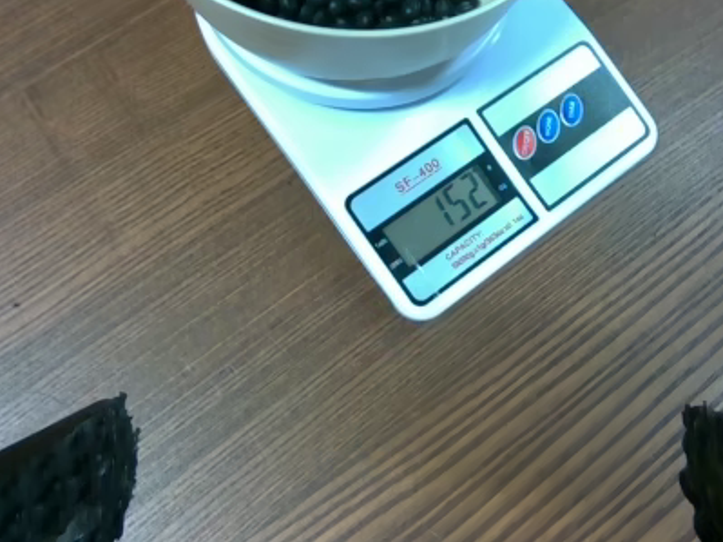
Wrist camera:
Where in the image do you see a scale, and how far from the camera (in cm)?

(568, 136), 26.8 cm

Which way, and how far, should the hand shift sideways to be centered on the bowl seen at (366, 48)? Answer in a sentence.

To line the gripper up with the bowl seen at (366, 48), it needs to move 1.6 cm to the left.

